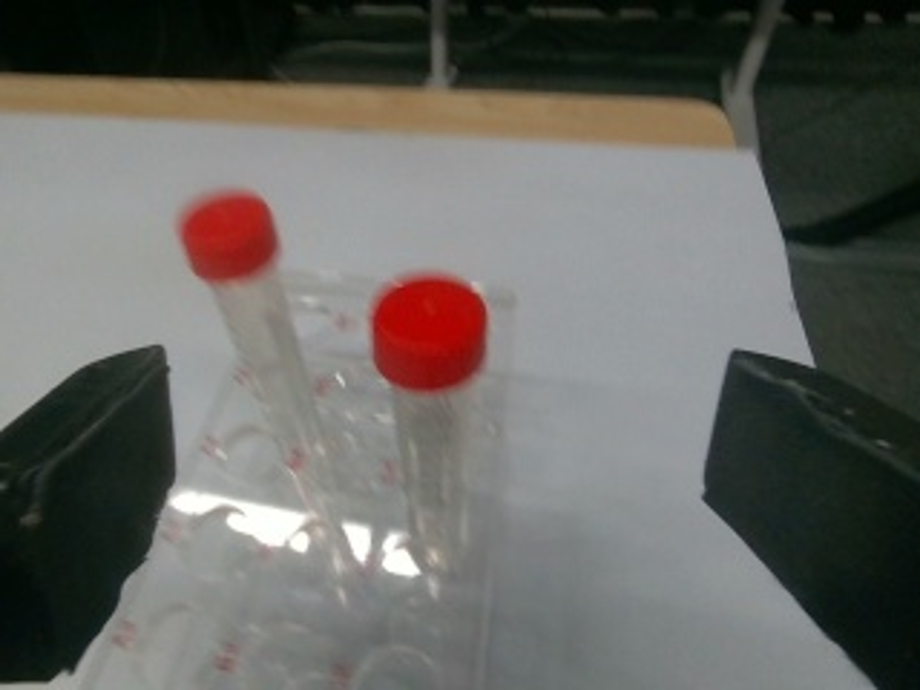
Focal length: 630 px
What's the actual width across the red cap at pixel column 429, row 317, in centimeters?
2 centimeters.
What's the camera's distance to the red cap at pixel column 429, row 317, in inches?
4 inches.
